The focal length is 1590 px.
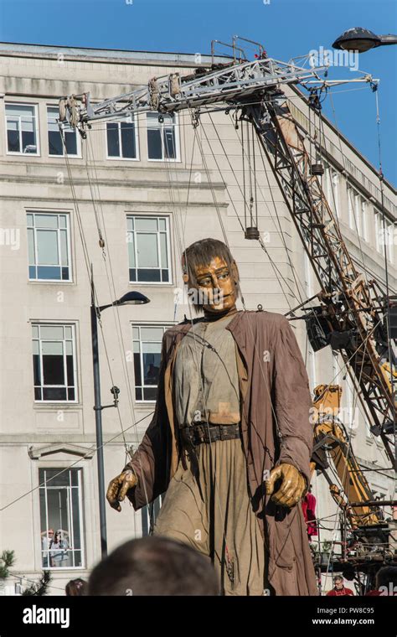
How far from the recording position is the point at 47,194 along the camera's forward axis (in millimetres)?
41656

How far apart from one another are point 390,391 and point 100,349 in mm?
10502

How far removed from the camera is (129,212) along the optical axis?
4228 centimetres

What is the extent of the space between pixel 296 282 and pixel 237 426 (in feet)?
108

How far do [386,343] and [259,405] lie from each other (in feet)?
80.4

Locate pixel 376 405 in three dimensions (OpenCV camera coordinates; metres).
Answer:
(3.80, 1.85, 33.94)

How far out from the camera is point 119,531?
1518 inches

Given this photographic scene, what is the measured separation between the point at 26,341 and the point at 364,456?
43.8 feet

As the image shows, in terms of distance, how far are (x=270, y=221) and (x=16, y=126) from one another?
7217 mm

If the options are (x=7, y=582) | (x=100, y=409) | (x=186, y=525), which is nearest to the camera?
(x=186, y=525)

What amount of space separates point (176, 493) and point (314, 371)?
116ft

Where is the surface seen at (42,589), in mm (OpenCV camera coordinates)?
(-1442, 2501, 14656)

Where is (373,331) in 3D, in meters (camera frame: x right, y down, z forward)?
(3.50, 0.26, 31.70)

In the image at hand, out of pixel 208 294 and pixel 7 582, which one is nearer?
pixel 208 294

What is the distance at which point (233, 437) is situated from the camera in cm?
834

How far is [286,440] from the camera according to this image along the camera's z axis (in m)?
8.13

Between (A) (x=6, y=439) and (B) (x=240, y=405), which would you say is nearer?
(B) (x=240, y=405)

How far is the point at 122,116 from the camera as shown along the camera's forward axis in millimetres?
30203

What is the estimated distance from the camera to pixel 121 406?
134 feet

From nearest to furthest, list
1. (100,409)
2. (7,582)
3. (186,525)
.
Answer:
(186,525)
(100,409)
(7,582)

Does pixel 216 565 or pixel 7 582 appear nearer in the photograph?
pixel 216 565

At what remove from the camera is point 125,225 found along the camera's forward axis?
42156mm

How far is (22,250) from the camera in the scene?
135ft
